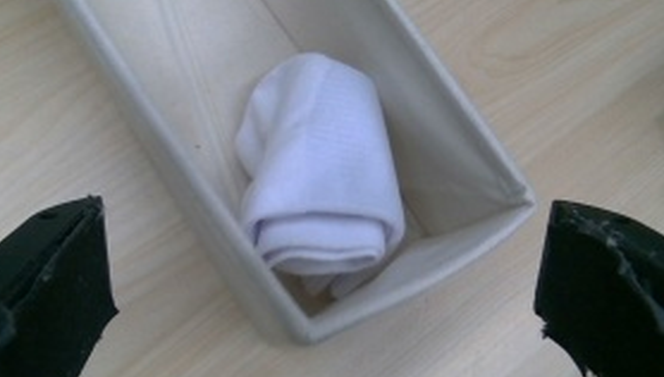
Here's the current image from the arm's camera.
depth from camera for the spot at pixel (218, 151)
About 27.7 cm.
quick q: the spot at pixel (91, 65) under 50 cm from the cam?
Yep.
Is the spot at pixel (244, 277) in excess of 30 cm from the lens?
Nope.
